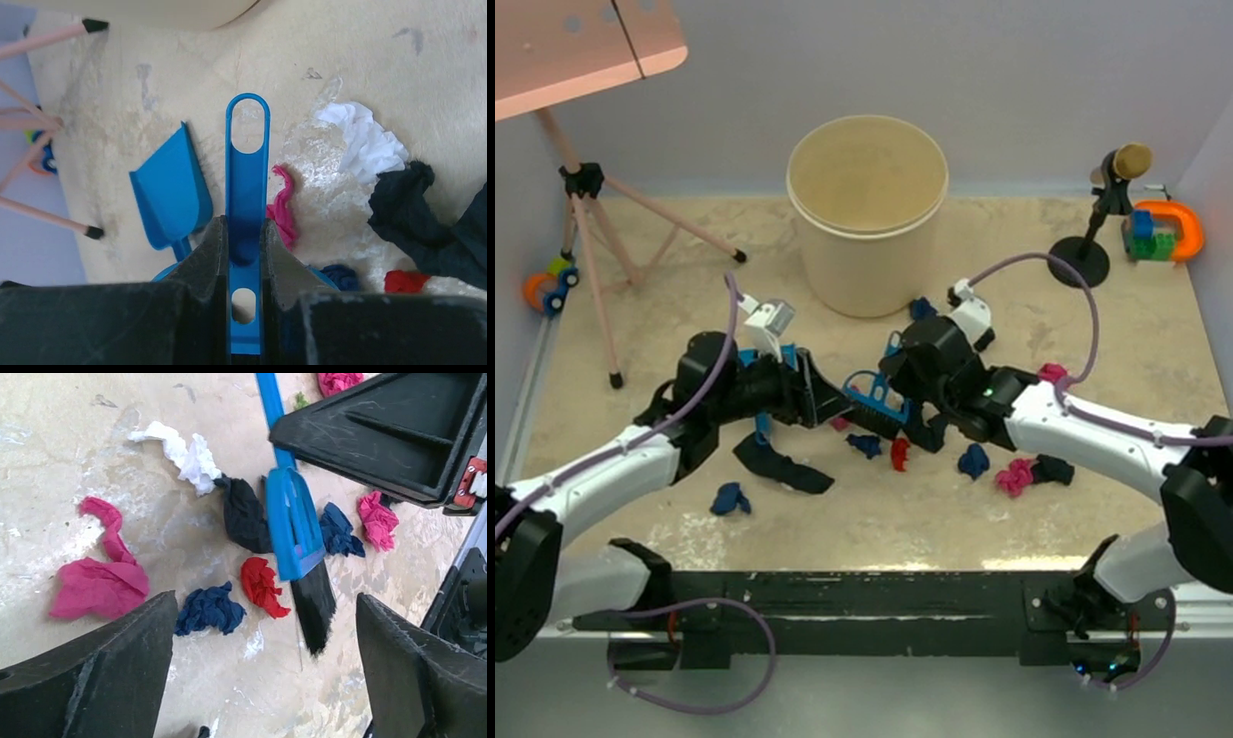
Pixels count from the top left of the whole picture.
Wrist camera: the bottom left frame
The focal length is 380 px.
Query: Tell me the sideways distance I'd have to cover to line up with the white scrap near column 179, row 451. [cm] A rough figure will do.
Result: 7 centimetres to the left.
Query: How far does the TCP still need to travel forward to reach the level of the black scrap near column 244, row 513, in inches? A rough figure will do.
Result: 5 inches.
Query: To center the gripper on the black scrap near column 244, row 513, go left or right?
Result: Left.
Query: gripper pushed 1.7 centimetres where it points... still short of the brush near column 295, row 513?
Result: Yep.
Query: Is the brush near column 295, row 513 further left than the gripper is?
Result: Nope.
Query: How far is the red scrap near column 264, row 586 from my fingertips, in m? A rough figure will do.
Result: 0.15 metres.
